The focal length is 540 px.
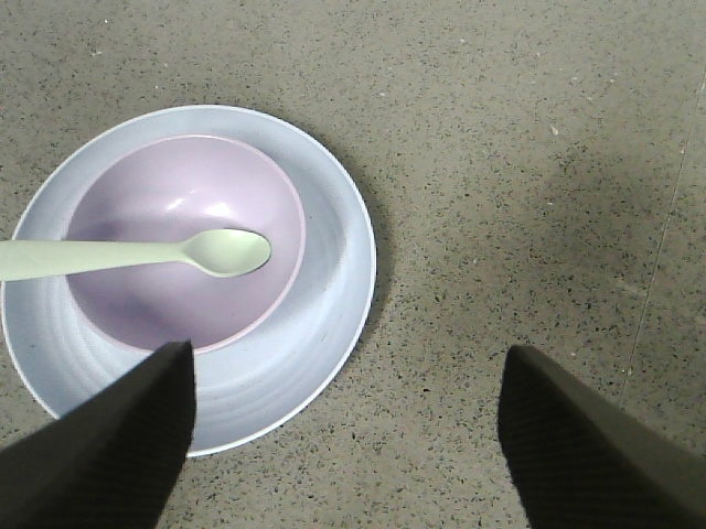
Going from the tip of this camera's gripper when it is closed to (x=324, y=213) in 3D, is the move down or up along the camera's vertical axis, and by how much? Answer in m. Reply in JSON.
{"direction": "up", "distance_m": 0.052}

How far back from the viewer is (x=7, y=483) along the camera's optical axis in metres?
0.066

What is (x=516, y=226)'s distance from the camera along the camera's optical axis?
0.370m

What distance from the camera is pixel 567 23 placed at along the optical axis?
1.449ft

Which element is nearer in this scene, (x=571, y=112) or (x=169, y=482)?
(x=169, y=482)

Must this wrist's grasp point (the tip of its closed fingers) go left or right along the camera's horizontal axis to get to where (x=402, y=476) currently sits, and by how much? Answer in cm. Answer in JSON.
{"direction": "right", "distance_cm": 2.7}

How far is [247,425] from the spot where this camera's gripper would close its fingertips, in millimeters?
200

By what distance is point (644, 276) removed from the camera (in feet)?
1.169

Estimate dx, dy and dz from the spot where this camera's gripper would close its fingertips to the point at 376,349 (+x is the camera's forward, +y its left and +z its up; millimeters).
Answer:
(217, -14, -34)

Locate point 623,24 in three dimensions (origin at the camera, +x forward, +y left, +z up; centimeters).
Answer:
(44.1, -21.5, 17.7)

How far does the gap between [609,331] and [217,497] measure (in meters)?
0.251

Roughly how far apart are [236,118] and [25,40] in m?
0.214

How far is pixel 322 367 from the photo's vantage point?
31.2 cm

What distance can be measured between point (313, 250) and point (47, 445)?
0.909 feet

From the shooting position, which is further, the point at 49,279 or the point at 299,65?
the point at 299,65

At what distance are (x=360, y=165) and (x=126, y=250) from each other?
0.550ft

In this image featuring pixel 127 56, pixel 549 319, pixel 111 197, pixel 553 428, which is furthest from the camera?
pixel 127 56

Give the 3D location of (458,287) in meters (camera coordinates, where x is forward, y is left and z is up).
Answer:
(0.353, -0.067, -0.026)

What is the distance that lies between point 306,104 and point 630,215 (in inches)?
9.49

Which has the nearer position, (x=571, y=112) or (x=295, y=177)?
(x=295, y=177)

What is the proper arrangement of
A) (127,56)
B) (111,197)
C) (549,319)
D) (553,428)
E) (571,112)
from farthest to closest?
(127,56), (571,112), (549,319), (111,197), (553,428)

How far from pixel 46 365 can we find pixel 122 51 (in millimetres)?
254

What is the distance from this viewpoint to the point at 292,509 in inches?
11.84

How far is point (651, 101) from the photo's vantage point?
41.1 cm

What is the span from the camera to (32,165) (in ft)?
1.292

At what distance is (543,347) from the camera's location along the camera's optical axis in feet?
1.106

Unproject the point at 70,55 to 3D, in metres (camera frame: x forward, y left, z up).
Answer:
(0.435, 0.224, 0.151)
